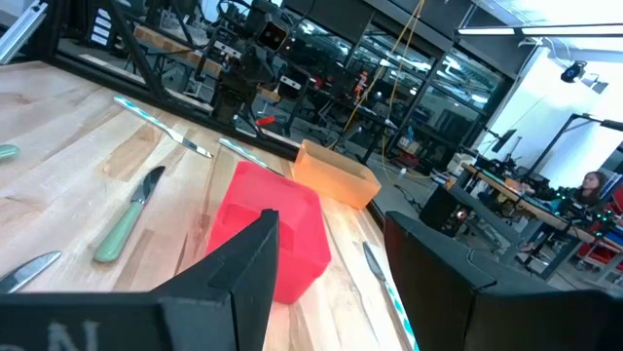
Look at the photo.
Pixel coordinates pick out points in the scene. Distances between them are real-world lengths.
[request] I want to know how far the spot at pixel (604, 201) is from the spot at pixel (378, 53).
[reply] 9.5 feet
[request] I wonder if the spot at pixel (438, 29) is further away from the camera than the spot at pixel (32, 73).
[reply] yes
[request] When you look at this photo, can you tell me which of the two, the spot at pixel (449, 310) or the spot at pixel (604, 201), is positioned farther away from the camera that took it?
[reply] the spot at pixel (604, 201)
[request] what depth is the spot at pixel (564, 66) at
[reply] 13.3 feet
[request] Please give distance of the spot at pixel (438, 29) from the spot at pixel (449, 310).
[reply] 16.1 feet
